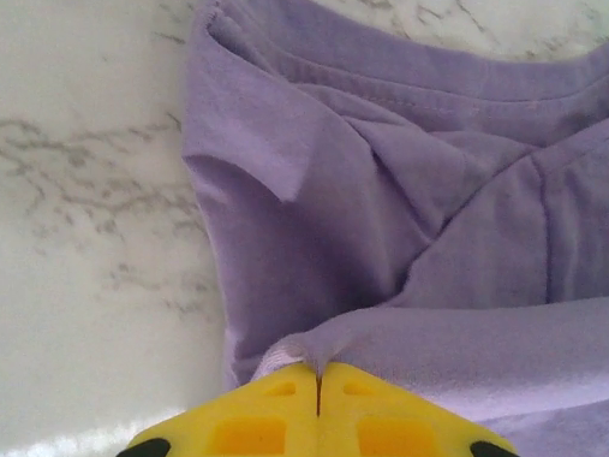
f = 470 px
<question>How much more depth does the point at (602, 449) have than the point at (370, 349), in millimetres? A rough figure will do. Use a full sentence.</question>
<answer>Seen from the camera, the point at (602, 449) lies further off than the point at (370, 349) by about 90 mm.</answer>
<question>Camera distance of the point at (183, 158), in millimetres? A rough figure will do. Use a full sentence.</question>
<answer>Along the camera's viewing axis, the point at (183, 158) is 119 mm out.</answer>
<question>Length of the straight line joining the point at (370, 349) and the point at (100, 425), in millimetres? A rough figure will do. Use a full sentence.</question>
<answer>A straight line from the point at (370, 349) to the point at (100, 425) would be 76 mm long.</answer>
<question>Tell me if the point at (0, 404) is nearer to the camera than 200 mm. (Y/N)</question>
<answer>Y</answer>
<question>How much distance separates the camera from the point at (100, 425), in millimetres? A rough figure will do. Use a full sentence.</question>
<answer>The camera is separated from the point at (100, 425) by 126 mm.</answer>
<question>Given the point at (593, 229) and the point at (422, 372), return the one closer to the camera. Use a full sentence.</question>
<answer>Comparing the point at (593, 229) with the point at (422, 372), the nearer to the camera is the point at (422, 372).</answer>
<question>Estimate, in the real 3D scene, the distance from the point at (183, 158) to the point at (602, 449). Measure in millimetres. A rough figure will do. Use a full sentence.</question>
<answer>The segment joining the point at (183, 158) and the point at (602, 449) has a length of 216 mm.</answer>
<question>Work out how far the point at (0, 404) is from the point at (422, 372). Measure in millimetres. A rough figure will do. Use a full sentence.</question>
<answer>The estimated distance from the point at (422, 372) to the point at (0, 404) is 103 mm.</answer>
